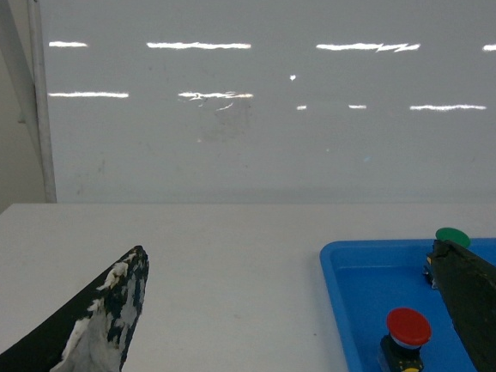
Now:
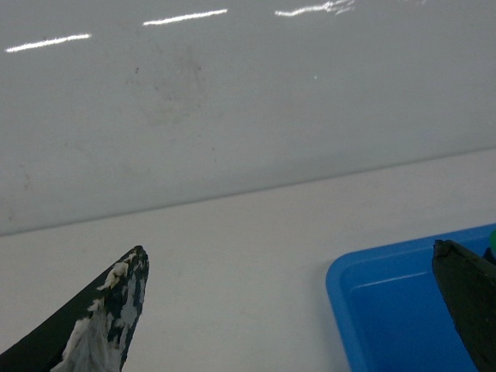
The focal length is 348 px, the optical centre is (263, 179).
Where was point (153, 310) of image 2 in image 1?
[186, 263]
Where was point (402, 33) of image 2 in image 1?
[394, 107]
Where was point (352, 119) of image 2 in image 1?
[352, 163]
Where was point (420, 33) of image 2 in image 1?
[407, 110]
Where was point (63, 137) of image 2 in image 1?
[139, 137]
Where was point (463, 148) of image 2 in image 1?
[435, 201]
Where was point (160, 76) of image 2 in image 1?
[221, 106]
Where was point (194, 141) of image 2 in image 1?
[233, 158]
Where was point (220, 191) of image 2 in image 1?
[244, 201]
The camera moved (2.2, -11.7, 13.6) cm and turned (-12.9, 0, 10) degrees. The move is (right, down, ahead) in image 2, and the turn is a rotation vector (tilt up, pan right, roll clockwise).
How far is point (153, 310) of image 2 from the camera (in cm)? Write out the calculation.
Match in image 1: (186, 263)
Lens distortion: small
Without the rotation = (186, 263) rotated by (12.9, 0, -10) degrees = (197, 195)
Disparity in y = 195 − 310 = -115 px
Pixels from centre = 195 − 179 = 16 px
Depth = (focal length × move down − pixels from centre × move ahead) / disparity = (348 × (-11.7) − 16 × 13.6) / (-115) = (-4071.6 − 217.6) / (-115) = -4289.2 / (-115) = 37.3 cm
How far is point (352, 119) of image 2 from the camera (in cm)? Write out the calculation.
Match in image 1: (352, 163)
Lens distortion: small
Without the rotation = (352, 163) rotated by (12.9, 0, -10) degrees = (344, 66)
Disparity in y = 66 − 119 = -53 px
Pixels from centre = 66 − 179 = -113 px
Depth = (focal length × move down − pixels from centre × move ahead) / disparity = (348 × (-11.7) − (-113) × 13.6) / (-53) = (-4071.6 − (-1536.8)) / (-53) = -2534.8 / (-53) = 47.8 cm
